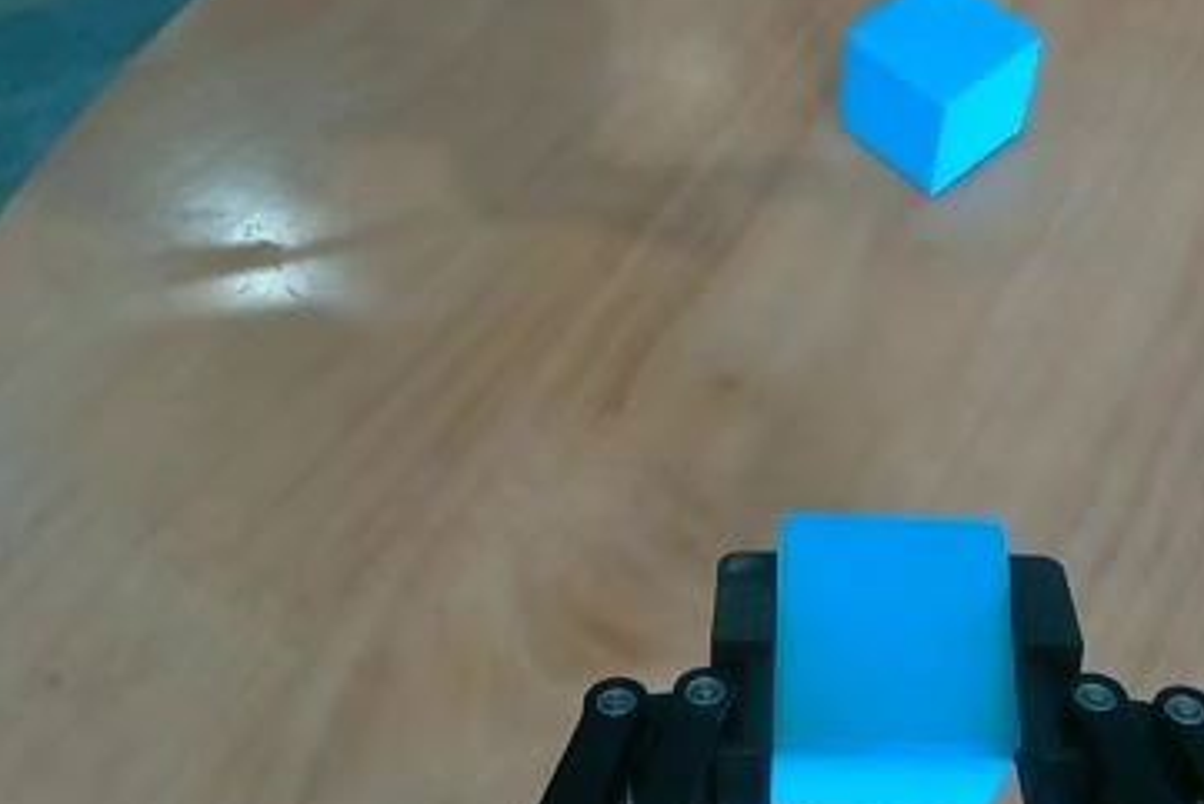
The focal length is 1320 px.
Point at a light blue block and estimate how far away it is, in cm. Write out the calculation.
Location: (942, 65)
Edge pixels: (869, 147), (1006, 10)
Span in the image = sqrt((1006 - 869)**2 + (147 - 10)**2) = 194 px
Real span ~ 4.2 cm
Distance from the camera = focal length * real span / span in the image = 1320 * 4.2 / 194 = 28.6 cm
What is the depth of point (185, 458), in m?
0.250
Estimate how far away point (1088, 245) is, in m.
0.287
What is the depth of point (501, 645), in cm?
23.1
